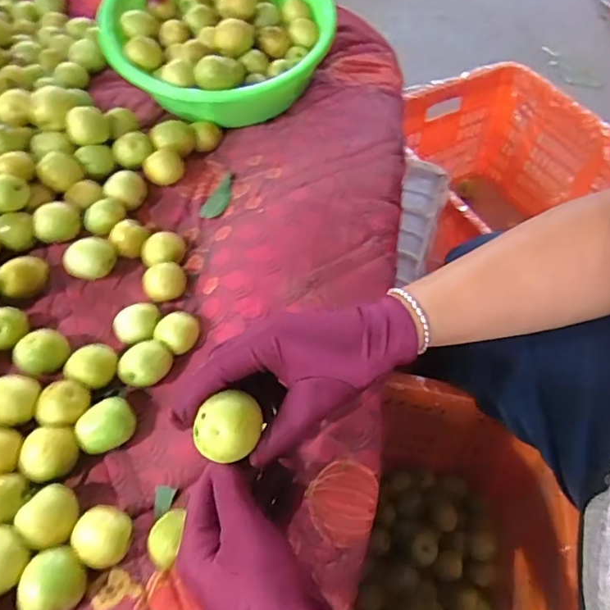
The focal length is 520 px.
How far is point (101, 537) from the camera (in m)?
0.342
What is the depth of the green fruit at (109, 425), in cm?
40.6
